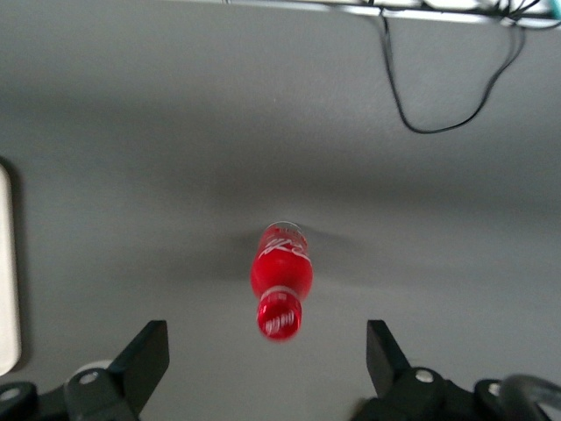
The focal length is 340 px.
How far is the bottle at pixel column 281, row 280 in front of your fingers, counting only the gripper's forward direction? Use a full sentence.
Measured along the approach axis, the fingertips are short of the bottle at pixel column 281, row 280 by 9.0 cm.
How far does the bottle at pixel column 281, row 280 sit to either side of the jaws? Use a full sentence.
With respect to the gripper tips, the lateral displacement of the bottle at pixel column 281, row 280 is 0.7 cm right.
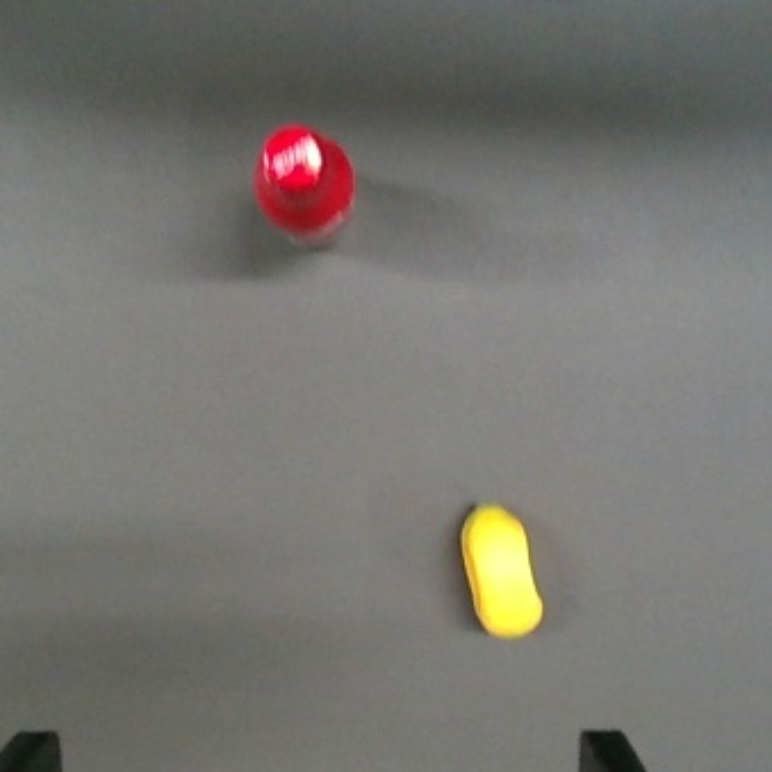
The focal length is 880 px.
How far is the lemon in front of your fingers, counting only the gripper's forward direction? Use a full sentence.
Measured along the approach axis, the fingertips are short of the lemon by 37.9 cm.
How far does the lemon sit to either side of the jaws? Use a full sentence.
With respect to the gripper tips, the lateral displacement of the lemon is 9.1 cm right.
